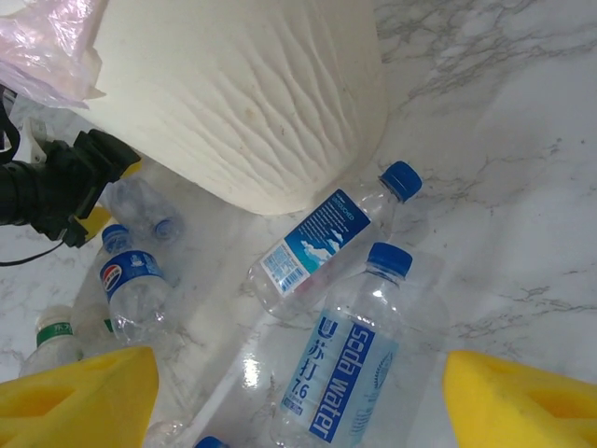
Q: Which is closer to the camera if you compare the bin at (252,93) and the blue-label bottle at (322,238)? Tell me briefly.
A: It looks like the bin is nearer.
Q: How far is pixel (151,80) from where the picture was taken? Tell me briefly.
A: Approximately 19 cm.
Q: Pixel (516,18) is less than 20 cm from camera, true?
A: no
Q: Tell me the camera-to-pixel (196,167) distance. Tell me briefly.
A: The depth is 28 cm.
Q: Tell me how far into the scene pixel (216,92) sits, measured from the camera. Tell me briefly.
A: About 20 cm.
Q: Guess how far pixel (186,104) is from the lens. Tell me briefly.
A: It's roughly 21 cm from the lens.
